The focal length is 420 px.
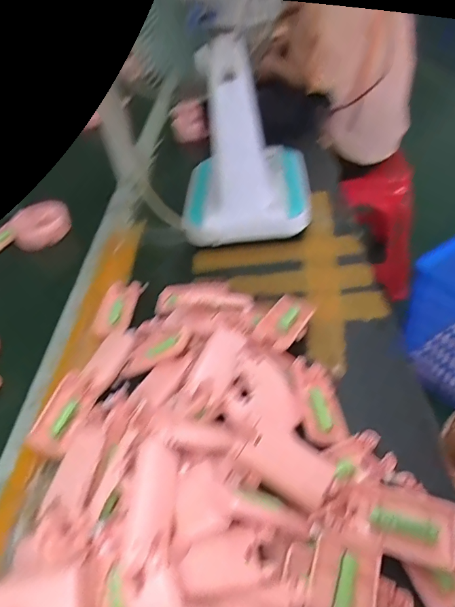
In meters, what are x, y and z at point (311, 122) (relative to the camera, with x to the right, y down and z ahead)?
(0.199, -0.430, 0.999)

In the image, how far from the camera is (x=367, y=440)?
1.312 feet

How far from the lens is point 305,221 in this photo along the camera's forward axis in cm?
63.3

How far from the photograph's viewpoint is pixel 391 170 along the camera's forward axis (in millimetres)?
1040

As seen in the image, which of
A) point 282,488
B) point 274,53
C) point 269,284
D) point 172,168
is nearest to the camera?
point 282,488

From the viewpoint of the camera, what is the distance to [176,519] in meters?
0.340

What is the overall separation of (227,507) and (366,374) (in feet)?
1.162

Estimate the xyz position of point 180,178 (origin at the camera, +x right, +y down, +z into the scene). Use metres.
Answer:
(-0.104, -0.275, 0.923)

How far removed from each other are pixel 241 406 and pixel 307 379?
0.100 m

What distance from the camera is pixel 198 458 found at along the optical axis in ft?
1.241

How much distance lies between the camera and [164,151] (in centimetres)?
91.6

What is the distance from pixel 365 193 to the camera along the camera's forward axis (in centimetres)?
117.7

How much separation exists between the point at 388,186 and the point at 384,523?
95.4cm

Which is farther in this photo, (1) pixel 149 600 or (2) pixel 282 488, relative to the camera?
(2) pixel 282 488

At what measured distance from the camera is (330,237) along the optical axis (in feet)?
2.069

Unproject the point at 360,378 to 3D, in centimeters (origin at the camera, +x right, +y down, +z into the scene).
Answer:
(19.2, 10.9, 60.9)

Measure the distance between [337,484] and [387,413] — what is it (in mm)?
288

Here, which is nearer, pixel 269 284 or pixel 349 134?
pixel 269 284

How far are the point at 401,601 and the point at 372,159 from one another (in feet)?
3.753

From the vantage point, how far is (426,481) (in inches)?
23.85

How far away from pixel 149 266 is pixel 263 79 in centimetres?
62.1

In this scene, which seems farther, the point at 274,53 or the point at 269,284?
the point at 274,53

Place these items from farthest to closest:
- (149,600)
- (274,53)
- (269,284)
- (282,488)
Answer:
1. (274,53)
2. (269,284)
3. (282,488)
4. (149,600)
